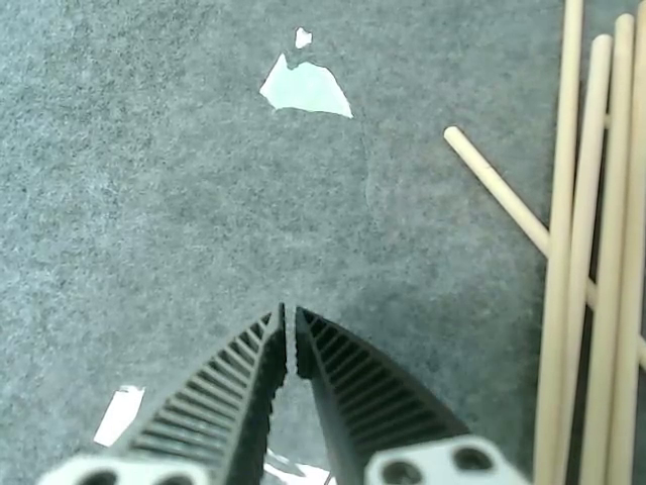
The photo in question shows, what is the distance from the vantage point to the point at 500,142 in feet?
0.530

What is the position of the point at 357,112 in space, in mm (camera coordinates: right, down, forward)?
(14, -50, 176)

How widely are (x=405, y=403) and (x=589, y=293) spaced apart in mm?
85

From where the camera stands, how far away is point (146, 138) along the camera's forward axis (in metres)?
0.196

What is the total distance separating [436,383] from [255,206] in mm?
91

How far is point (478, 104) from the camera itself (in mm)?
167

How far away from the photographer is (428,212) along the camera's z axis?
161mm

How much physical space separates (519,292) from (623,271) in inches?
1.15

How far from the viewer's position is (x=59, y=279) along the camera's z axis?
18.8cm

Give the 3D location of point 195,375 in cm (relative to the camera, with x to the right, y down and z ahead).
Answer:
(-2.8, 2.9, 10.0)

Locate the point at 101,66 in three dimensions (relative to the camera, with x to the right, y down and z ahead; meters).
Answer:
(-0.101, -0.081, 0.210)

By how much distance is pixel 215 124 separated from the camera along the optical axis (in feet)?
0.622

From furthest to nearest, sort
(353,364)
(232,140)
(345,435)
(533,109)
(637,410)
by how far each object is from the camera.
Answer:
(232,140), (533,109), (637,410), (353,364), (345,435)

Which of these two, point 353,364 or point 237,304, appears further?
point 237,304

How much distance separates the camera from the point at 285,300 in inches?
6.49

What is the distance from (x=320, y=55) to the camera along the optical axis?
0.186 metres

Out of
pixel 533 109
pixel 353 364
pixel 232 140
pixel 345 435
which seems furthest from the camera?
pixel 232 140

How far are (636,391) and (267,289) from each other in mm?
120

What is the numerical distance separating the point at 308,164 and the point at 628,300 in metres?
0.114

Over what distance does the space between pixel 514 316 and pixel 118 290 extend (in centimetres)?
14.6

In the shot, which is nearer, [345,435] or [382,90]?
[345,435]

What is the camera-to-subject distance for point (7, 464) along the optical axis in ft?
0.568

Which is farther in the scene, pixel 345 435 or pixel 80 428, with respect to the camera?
pixel 80 428
